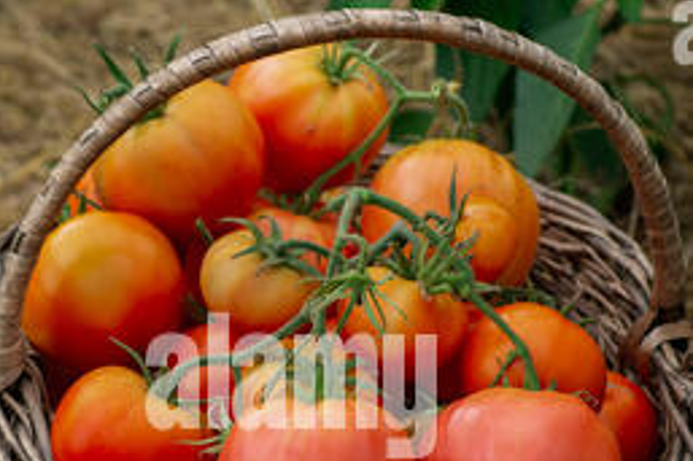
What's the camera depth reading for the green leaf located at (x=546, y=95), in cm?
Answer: 118.1
